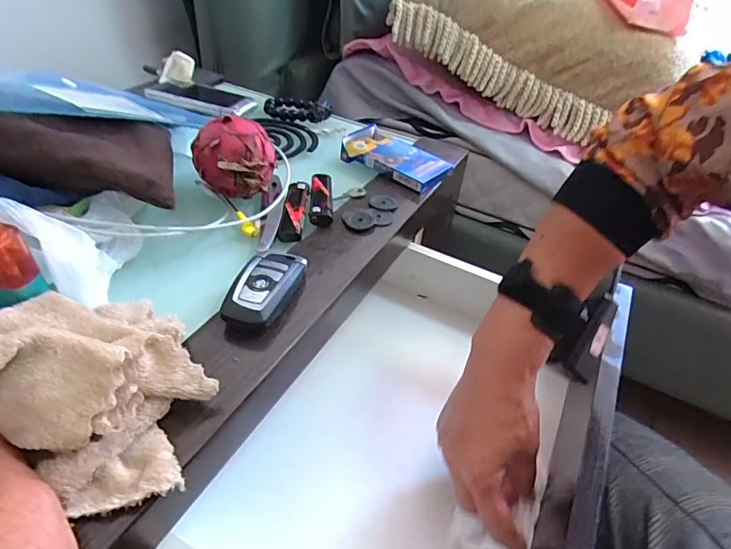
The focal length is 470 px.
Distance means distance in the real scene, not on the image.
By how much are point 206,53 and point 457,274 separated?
0.53 m

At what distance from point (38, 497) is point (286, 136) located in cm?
42.0

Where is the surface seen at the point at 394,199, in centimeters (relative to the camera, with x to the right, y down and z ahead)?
(2.8, -7.1, 44.4)

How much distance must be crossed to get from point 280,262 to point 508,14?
1.768 feet

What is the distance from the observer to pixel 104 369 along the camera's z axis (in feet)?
0.71

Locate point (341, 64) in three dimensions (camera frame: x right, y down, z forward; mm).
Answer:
(-38, -329, 733)

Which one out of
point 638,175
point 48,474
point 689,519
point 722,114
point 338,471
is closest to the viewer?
point 48,474

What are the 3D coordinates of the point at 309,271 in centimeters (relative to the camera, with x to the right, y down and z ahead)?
(-4.3, -0.3, 35.3)

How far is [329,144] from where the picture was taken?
0.52 meters

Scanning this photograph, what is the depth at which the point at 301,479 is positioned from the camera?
40.5 cm

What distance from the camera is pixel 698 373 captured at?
0.66 meters

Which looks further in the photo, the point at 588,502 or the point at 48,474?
the point at 588,502

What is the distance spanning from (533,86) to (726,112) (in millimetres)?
424

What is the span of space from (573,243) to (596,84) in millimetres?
415

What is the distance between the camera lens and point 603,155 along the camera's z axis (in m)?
0.33

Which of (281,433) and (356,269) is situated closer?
(356,269)

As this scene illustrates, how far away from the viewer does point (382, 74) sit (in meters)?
0.72

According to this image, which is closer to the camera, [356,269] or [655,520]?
[356,269]

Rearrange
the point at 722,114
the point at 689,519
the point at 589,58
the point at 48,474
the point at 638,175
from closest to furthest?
the point at 48,474
the point at 722,114
the point at 638,175
the point at 689,519
the point at 589,58

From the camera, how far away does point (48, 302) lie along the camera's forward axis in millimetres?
268

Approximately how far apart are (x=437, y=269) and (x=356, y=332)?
0.12 meters

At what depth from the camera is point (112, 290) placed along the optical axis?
1.088 feet

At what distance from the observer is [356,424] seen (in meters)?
0.44
